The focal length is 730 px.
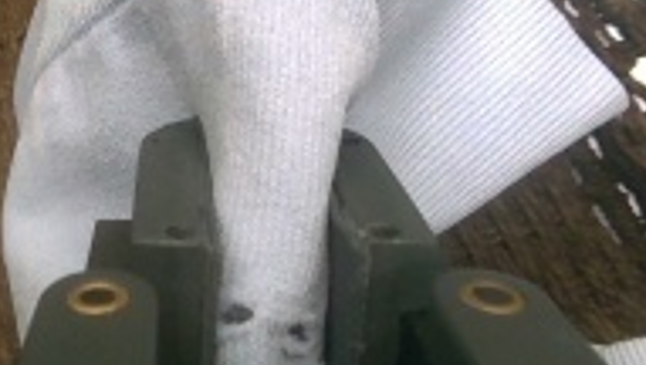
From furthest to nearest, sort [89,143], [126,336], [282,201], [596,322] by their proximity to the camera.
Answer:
[596,322] > [89,143] > [282,201] > [126,336]

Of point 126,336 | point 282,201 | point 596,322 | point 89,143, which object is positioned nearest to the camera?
point 126,336

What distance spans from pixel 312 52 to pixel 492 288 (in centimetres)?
3.3

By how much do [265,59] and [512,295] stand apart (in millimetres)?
38

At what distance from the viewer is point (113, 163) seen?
0.116m

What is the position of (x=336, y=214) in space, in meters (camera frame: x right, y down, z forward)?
(0.001, 0.004, 0.088)

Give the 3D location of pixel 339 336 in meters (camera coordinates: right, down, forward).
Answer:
(0.001, 0.017, 0.085)

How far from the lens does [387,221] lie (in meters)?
0.084

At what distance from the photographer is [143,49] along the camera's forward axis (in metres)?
0.105

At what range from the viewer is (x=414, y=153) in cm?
12.7

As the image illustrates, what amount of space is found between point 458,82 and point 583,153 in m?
0.170

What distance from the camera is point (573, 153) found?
0.926 feet

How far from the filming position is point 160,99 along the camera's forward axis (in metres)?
0.108

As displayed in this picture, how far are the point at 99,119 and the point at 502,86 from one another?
0.214 feet

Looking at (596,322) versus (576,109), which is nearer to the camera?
(576,109)

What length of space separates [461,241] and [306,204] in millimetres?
190

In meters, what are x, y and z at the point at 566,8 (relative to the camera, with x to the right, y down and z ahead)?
(0.077, -0.057, 0.254)

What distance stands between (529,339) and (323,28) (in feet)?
0.138

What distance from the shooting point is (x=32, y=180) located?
0.123 m

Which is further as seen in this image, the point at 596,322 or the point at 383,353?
the point at 596,322

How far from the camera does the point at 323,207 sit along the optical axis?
3.50 inches

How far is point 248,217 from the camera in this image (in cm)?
8.6

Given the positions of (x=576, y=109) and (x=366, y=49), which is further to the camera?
(x=576, y=109)
